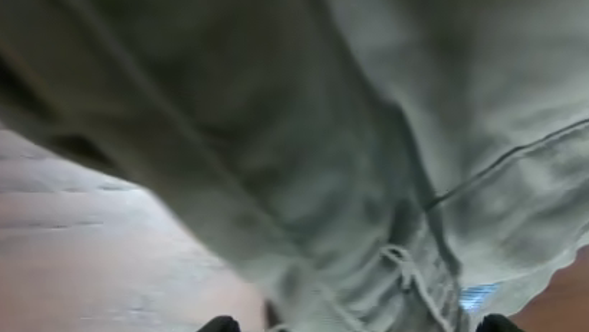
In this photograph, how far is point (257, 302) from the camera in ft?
0.52

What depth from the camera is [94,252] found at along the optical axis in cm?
12.4

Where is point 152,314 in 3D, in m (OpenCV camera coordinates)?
(-0.042, 0.044, 0.146)

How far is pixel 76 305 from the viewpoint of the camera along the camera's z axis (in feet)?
0.44

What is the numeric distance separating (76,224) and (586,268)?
0.23 m

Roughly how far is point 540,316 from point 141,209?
0.22 meters

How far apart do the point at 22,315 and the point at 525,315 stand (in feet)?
0.73

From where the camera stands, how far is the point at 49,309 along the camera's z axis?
13.3 cm

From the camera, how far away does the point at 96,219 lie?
11.7 centimetres

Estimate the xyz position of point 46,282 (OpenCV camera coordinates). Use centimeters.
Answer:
(-6.2, 3.0, 12.6)

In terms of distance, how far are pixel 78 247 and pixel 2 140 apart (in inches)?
1.36

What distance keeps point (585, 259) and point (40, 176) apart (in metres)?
0.23

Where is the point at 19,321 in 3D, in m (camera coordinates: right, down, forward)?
(-0.072, 0.041, 0.133)

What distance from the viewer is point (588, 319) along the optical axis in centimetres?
26.8

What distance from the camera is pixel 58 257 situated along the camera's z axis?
0.12 m

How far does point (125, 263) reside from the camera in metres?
0.13

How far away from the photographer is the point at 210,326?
8.6 cm
